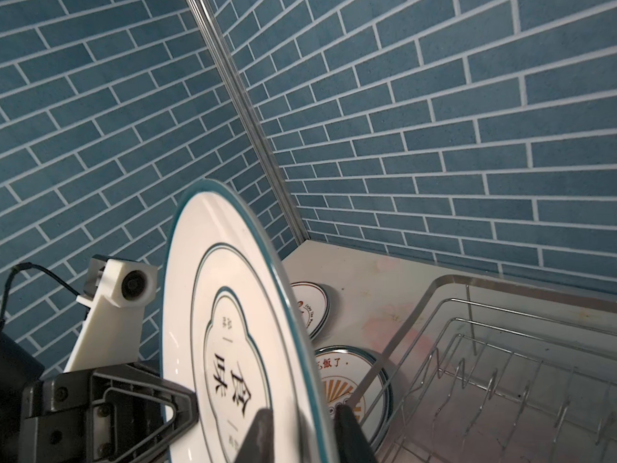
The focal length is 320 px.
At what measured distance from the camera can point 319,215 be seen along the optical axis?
2.980 feet

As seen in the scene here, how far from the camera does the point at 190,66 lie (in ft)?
2.558

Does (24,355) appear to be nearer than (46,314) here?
Yes

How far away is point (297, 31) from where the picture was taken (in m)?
0.626

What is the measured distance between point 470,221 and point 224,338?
53.9 cm

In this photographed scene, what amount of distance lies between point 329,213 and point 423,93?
0.408m

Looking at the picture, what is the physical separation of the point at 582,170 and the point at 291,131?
0.564m

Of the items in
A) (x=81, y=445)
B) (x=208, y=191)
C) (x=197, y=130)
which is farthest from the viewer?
(x=197, y=130)

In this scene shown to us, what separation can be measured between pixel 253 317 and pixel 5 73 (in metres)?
0.756

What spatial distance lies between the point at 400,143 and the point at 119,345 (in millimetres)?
527

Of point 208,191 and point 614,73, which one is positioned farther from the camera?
point 614,73

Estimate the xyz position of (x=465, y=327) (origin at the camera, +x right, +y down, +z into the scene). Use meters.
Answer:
(0.241, 0.140, 0.505)

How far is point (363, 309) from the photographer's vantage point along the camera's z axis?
62.6cm

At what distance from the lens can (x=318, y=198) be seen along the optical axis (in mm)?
872

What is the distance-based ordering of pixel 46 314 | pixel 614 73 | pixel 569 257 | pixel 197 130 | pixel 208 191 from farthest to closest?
pixel 197 130 → pixel 46 314 → pixel 569 257 → pixel 614 73 → pixel 208 191

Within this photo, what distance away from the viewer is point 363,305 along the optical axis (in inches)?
25.06

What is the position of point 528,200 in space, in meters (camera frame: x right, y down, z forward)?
(0.325, -0.043, 0.488)

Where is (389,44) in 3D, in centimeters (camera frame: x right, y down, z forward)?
(12.5, -27.2, 51.1)

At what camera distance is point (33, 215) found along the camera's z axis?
0.613 m

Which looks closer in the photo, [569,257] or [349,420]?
[349,420]

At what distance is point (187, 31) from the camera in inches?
30.30

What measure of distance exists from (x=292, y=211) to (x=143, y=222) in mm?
413

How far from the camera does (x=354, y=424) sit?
0.272 ft
